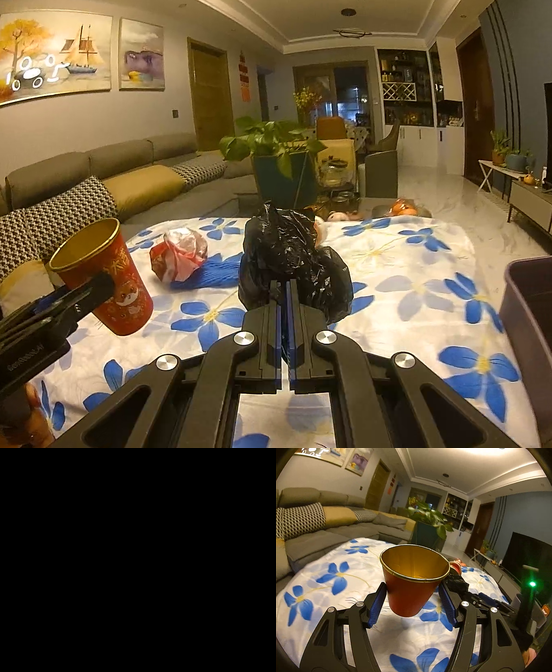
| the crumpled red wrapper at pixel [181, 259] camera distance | 342 mm |
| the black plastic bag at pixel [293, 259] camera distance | 131 mm |
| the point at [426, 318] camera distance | 213 mm |
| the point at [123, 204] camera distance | 1364 mm |
